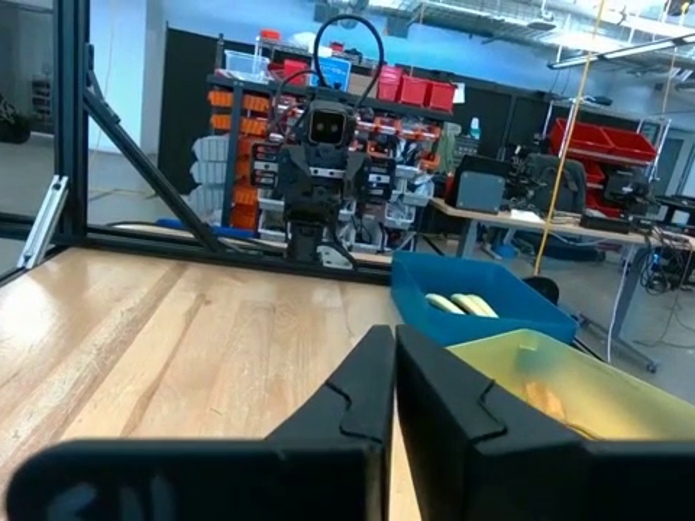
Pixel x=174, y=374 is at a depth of 43.3 cm.
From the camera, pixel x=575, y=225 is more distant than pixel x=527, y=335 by 200.2 cm.
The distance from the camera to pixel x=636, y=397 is 42.5 cm.
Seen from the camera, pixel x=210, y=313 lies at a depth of 57.1 cm.
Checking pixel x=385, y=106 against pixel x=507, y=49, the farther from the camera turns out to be pixel x=507, y=49.
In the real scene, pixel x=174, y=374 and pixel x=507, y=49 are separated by 514.3 cm, point to point.
